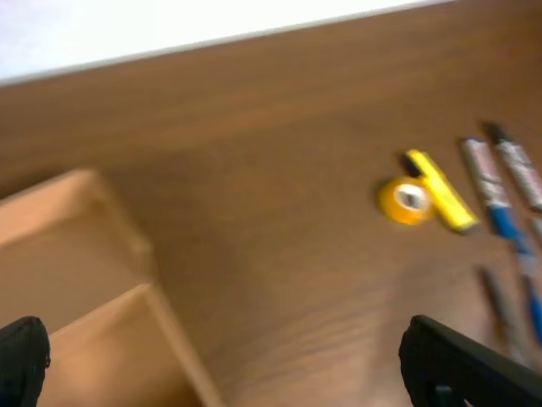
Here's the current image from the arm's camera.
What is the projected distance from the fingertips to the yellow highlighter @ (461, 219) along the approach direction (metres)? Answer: 0.320 m.
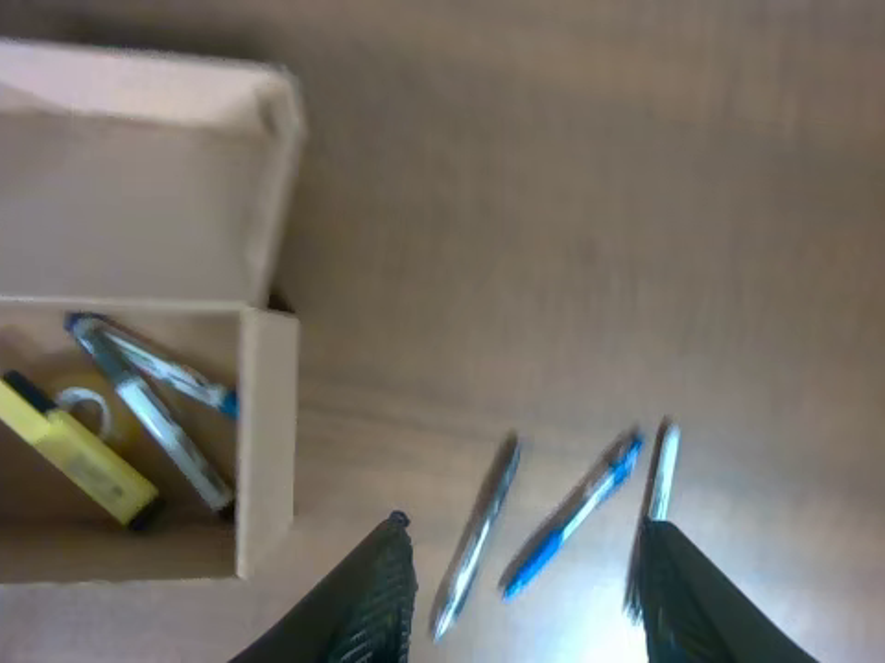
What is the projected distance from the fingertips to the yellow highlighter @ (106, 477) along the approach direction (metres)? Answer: 0.204 m.
